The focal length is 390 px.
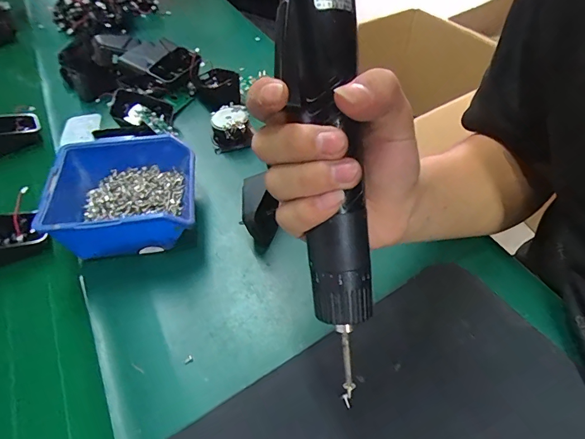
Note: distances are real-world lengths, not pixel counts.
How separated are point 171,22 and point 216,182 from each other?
21.19 inches

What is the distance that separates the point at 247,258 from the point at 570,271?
266mm

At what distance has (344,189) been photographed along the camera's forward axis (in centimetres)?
19.1

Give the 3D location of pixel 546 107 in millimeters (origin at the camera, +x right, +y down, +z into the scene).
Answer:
(182, -80, 278)

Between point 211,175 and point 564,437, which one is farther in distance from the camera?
point 211,175

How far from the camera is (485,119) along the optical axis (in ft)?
1.153

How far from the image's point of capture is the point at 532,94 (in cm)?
28.6

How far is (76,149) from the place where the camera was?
0.370 metres

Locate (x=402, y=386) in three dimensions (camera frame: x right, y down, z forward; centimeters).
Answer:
(7.8, 11.9, 27.5)

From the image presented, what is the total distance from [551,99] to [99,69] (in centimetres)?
54.4

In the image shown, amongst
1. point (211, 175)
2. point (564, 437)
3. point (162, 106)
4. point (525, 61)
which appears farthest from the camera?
point (162, 106)

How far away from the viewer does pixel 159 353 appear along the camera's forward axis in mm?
301

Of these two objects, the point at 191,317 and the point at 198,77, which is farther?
the point at 198,77

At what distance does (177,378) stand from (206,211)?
16.5 centimetres

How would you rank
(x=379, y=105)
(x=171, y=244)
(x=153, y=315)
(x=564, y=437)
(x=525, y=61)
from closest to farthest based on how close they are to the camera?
(x=379, y=105) < (x=564, y=437) < (x=525, y=61) < (x=153, y=315) < (x=171, y=244)

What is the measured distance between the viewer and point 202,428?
26.2 centimetres

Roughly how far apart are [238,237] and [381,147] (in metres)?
0.202

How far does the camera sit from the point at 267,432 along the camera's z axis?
0.853ft

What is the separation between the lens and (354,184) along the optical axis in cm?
19.1

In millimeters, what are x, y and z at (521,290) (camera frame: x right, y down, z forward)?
(191, 59, 325)

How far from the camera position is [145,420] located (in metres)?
0.265

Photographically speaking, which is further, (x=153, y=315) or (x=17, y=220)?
(x=17, y=220)

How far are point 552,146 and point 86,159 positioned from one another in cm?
40.4
